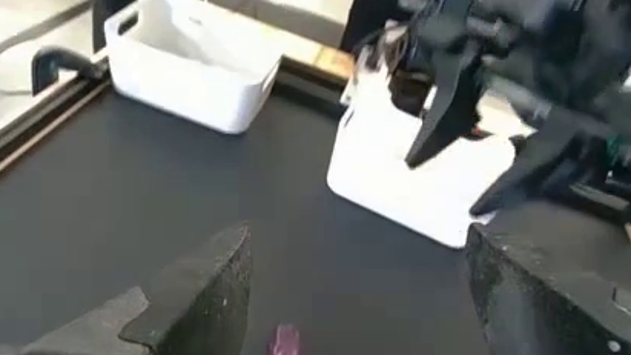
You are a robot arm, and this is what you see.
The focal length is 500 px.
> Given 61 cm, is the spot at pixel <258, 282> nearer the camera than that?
yes
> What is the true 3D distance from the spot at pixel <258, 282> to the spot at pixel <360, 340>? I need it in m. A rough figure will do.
0.10 m
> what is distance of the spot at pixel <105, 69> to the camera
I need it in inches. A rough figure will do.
23 in
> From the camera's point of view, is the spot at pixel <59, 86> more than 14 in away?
yes
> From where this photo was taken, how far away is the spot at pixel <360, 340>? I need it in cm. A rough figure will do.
44 cm
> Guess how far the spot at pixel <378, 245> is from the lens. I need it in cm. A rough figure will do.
53 cm
